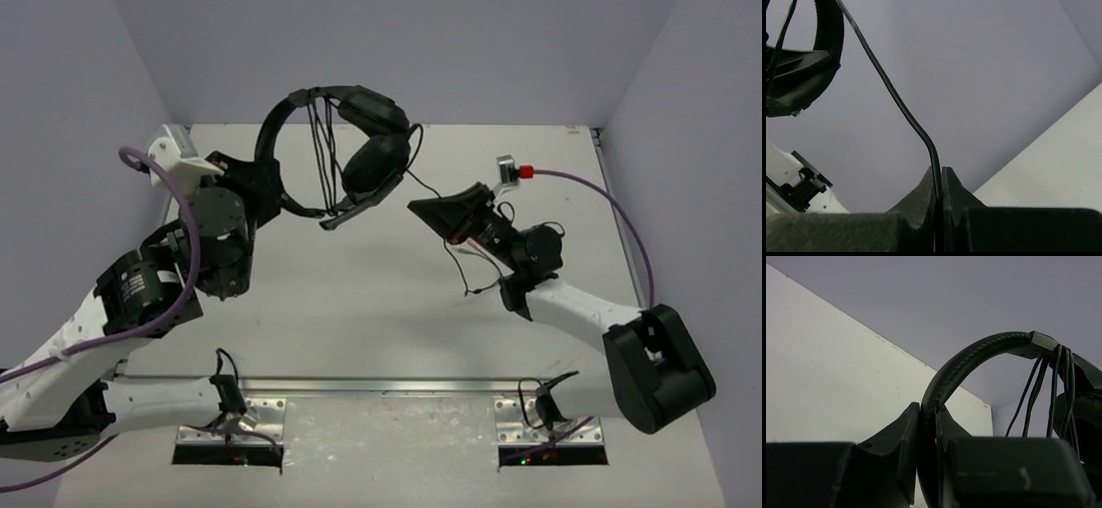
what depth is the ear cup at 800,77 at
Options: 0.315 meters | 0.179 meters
0.315 meters
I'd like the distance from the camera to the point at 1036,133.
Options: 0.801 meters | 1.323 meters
0.801 meters
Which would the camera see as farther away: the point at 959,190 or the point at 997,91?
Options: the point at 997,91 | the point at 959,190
the point at 997,91
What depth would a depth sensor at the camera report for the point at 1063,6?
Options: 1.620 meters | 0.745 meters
0.745 meters
